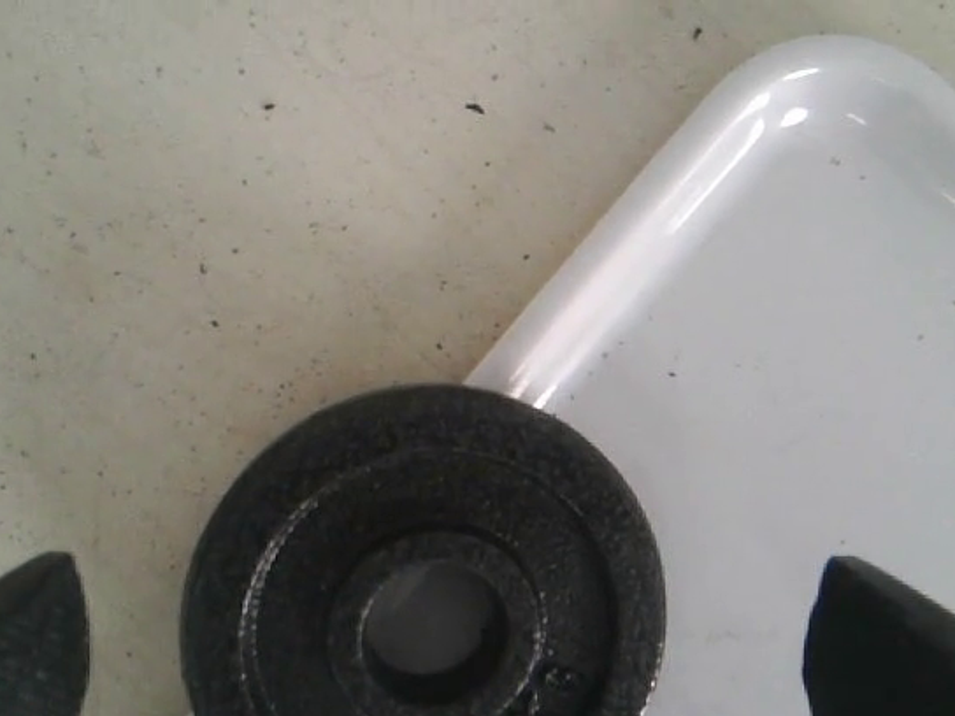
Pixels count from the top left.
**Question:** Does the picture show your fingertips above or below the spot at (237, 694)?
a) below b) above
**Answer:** b

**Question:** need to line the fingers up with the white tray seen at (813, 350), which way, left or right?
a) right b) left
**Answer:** a

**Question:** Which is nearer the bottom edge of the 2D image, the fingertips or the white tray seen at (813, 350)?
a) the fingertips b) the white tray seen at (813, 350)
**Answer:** a

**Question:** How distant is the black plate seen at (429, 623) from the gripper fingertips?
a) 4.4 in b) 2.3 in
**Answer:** b

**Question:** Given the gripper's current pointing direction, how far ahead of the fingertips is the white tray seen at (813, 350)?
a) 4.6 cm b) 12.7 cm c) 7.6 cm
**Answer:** c

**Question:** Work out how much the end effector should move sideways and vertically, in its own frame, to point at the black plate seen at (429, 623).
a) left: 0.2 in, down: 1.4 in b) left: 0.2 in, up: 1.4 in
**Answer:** a

